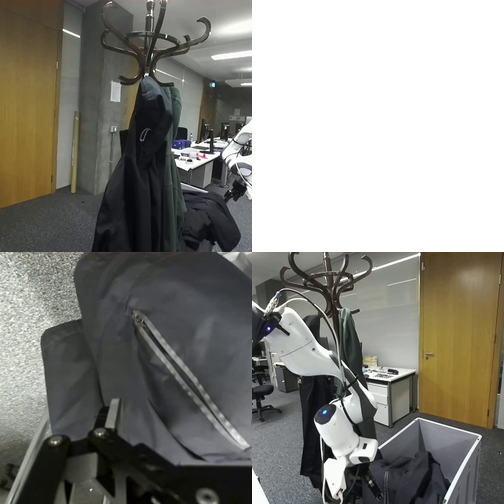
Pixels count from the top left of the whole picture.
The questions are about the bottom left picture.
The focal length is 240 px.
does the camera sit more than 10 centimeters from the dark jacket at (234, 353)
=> Yep
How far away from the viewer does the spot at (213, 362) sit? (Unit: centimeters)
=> Around 22.7 centimeters
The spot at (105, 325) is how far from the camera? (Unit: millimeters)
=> Around 271 millimeters
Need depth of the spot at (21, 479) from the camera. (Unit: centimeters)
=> Around 101.9 centimeters
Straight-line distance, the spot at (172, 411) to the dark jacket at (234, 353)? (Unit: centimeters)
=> Around 8.3 centimeters
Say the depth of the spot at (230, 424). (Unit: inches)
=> Around 8.9 inches
